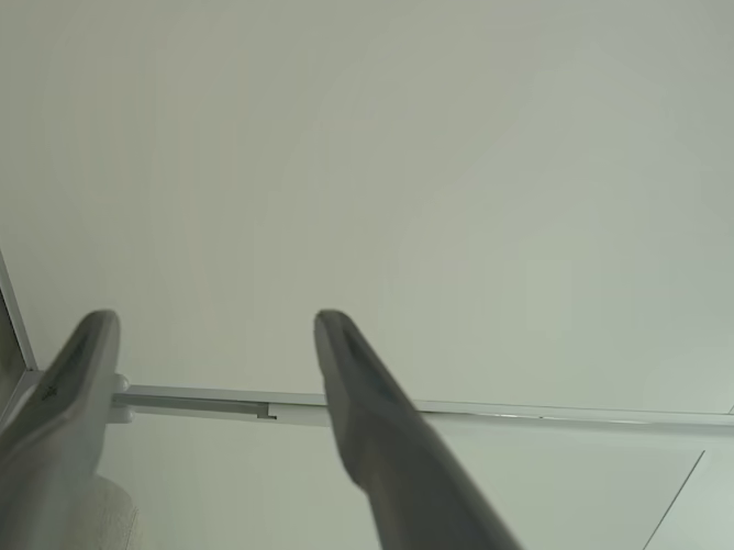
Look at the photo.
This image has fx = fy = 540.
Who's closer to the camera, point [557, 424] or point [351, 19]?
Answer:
It looks like point [351, 19] is nearer.
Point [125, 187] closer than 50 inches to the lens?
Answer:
yes
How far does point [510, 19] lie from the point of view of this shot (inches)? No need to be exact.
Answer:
Roughly 25 inches.
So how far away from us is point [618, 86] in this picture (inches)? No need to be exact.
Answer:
Roughly 27 inches.
